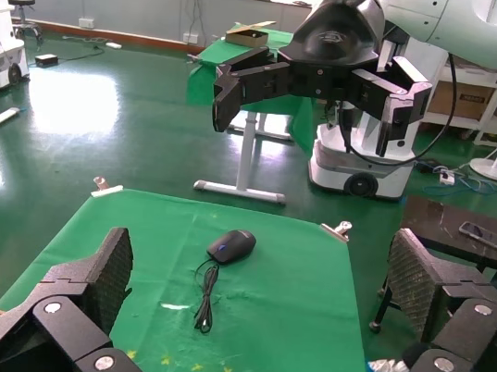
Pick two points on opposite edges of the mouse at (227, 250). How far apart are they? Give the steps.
Physical size ≈ 9.2 cm
Opposite edges: (214, 260), (251, 233)
Apparent size = √((251 − 214)² + (260 − 233)²) = 46 px
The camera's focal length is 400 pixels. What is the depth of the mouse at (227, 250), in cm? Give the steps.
Depth = focal length × physical size ÷ apparent size = 400 × 9.2 ÷ 46 = 80.0 cm
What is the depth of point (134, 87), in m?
3.528
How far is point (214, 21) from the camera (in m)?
4.204
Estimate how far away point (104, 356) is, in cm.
8.8
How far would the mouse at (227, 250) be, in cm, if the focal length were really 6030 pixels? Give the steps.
Depth = focal length × physical size ÷ apparent size = 6030 × 9.2 ÷ 46 = 1206.0 cm
